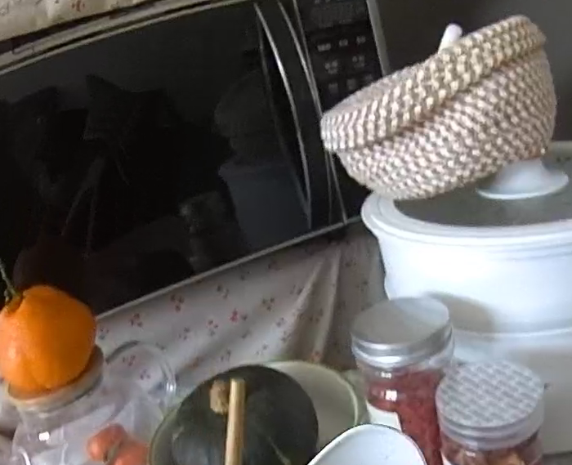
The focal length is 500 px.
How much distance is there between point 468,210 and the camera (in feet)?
1.260

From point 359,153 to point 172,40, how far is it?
0.219 meters

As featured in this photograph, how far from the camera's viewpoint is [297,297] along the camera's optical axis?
25.46 inches

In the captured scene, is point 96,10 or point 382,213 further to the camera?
point 96,10

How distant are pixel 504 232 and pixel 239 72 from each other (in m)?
0.312

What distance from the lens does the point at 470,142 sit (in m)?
0.357

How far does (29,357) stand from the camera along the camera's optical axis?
0.381 metres

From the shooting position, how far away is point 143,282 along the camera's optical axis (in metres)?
0.553

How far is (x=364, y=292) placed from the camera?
678mm

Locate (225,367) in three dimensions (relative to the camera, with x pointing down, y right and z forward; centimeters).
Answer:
(14.2, -6.6, 62.1)

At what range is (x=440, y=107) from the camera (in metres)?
0.364

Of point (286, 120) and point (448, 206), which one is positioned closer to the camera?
point (448, 206)

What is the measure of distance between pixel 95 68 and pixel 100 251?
0.542ft

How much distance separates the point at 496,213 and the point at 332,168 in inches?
9.49

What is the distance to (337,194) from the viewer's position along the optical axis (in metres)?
0.597

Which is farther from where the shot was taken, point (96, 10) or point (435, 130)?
point (96, 10)

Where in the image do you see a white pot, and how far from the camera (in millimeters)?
(535,301), 330 millimeters

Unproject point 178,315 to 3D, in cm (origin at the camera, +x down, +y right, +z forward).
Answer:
(8.2, -11.0, 59.9)
